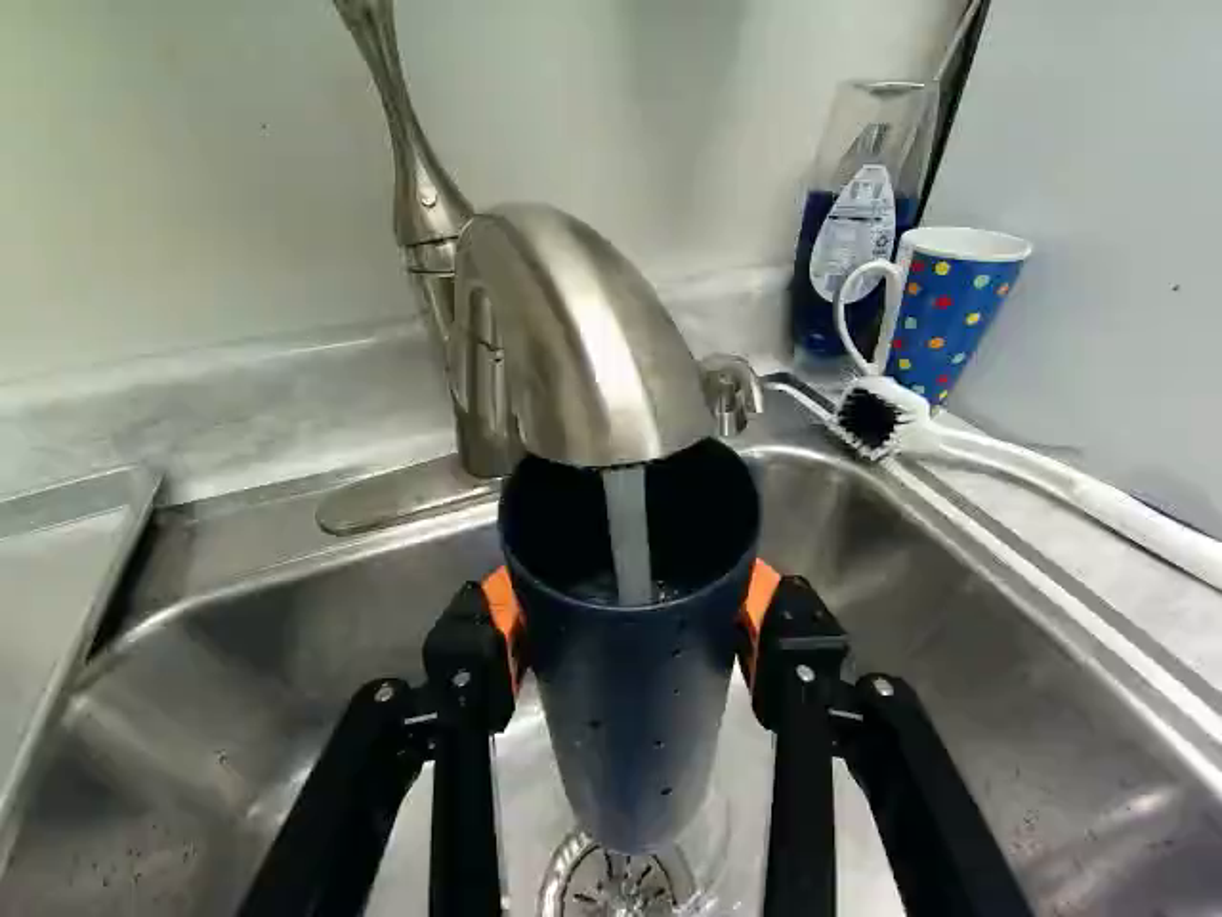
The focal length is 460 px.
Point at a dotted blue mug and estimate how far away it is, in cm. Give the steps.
Position in the image: (953, 304)
Edges: (872, 262), (985, 331)
Size in the image = sqrt((985 - 872)^2 + (331 - 262)^2) = 132 px
Real size: about 10.3 cm
Distance from the camera = focal length * real size / size in the image = 460 * 10.3 / 132 = 35.9 cm
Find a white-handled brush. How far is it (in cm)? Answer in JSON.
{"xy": [1043, 470], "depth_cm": 33.9}
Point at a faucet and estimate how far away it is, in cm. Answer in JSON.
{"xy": [573, 354], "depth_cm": 11.3}
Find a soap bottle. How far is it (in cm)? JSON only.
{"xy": [856, 228], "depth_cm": 38.7}
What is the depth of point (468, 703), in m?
0.114
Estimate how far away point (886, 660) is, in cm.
38.4
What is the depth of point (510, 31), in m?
0.294
